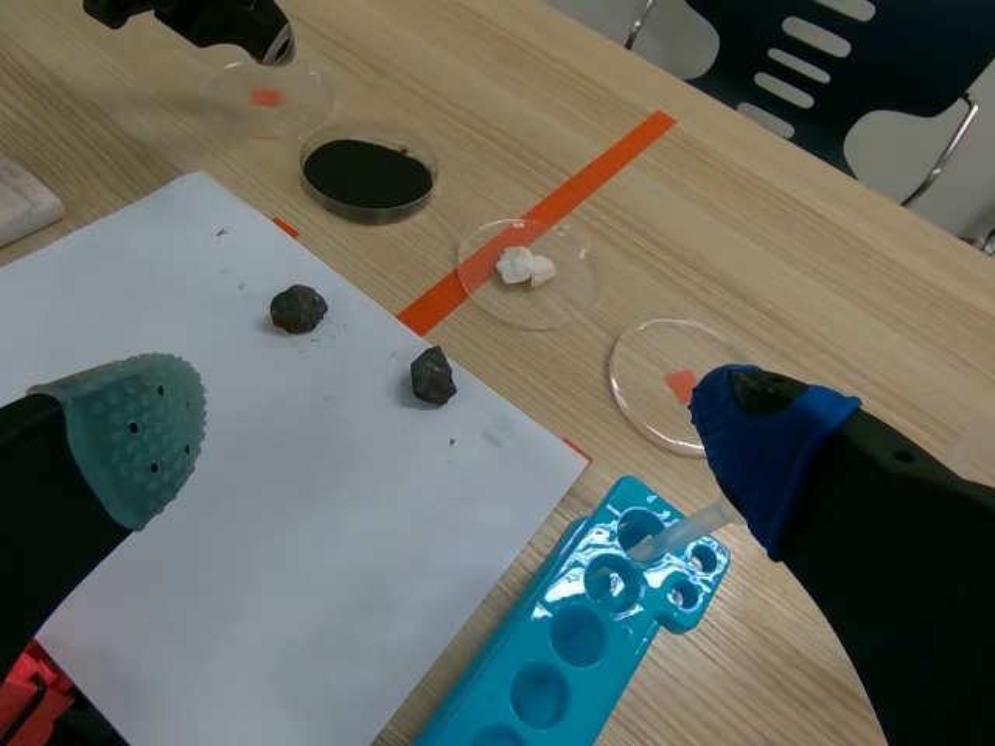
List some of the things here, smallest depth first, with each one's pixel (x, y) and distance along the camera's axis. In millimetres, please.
translucent plastic pipette: [711, 518], 179 mm
blue plastic tube rack: [554, 672], 187 mm
white paper sheet: [333, 530], 267 mm
dark rock: [431, 373], 300 mm
dark rock: [296, 310], 308 mm
white chunk: [27, 205], 318 mm
clear petri dish: [655, 366], 347 mm
white chunk: [515, 264], 354 mm
white chunk: [544, 269], 359 mm
clear petri dish: [572, 292], 366 mm
black powder: [359, 174], 384 mm
clear petri dish: [367, 174], 386 mm
clear petri dish: [247, 98], 413 mm
black chair: [818, 67], 889 mm

